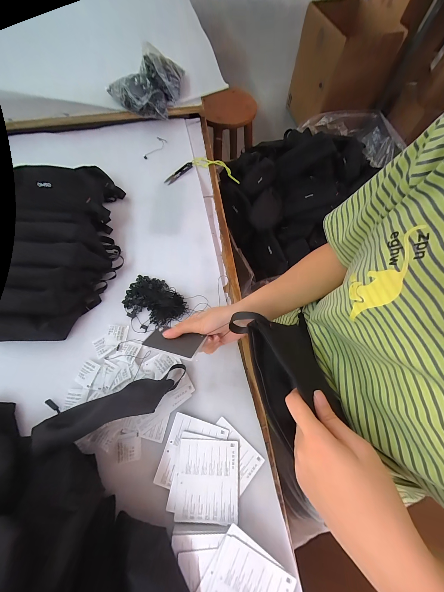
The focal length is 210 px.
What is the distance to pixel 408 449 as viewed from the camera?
202 millimetres

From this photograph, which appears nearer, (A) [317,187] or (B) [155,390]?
(B) [155,390]

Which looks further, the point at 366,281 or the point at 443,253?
the point at 366,281

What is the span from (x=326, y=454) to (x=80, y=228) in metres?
0.507

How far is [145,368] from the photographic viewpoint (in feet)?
1.264

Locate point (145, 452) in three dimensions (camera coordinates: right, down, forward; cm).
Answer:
(-12.1, 24.7, 33.9)

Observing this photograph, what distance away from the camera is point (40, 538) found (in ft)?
0.699

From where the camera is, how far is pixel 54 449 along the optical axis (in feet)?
0.917

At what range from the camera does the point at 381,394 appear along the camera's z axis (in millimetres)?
228

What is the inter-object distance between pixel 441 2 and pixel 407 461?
2578 mm

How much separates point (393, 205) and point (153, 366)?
40.0 centimetres

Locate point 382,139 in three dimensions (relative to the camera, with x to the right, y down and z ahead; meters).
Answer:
(0.618, -0.604, 0.833)

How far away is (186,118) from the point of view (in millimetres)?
653

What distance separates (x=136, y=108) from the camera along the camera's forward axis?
1.938 ft

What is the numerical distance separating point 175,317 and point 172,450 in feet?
0.717

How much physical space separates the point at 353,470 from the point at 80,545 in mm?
283

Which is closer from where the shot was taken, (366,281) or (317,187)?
(366,281)

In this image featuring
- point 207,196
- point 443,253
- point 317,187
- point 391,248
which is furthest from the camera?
point 317,187

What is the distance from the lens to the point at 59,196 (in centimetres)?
43.1

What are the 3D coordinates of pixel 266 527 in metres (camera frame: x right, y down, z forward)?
(0.063, 0.326, 0.305)

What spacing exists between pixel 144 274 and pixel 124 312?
91 millimetres

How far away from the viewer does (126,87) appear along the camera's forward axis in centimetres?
56.3

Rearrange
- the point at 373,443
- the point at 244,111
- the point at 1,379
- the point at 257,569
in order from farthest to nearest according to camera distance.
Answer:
the point at 244,111, the point at 1,379, the point at 257,569, the point at 373,443
